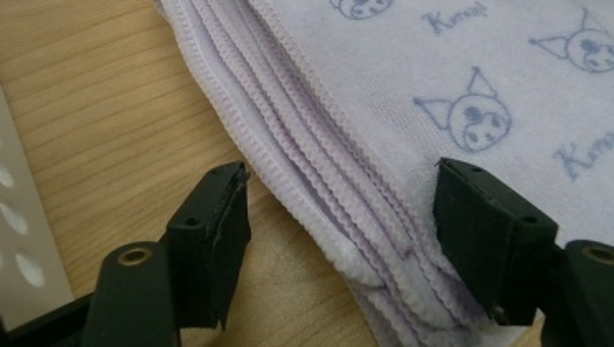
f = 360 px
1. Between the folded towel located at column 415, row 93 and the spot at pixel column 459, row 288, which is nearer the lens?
The spot at pixel column 459, row 288
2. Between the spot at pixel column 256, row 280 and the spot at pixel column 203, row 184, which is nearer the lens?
The spot at pixel column 203, row 184
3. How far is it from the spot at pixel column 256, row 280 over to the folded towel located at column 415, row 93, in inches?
2.9 in
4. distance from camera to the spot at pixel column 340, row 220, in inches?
3.8 in
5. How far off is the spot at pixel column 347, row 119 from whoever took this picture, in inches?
4.0 in
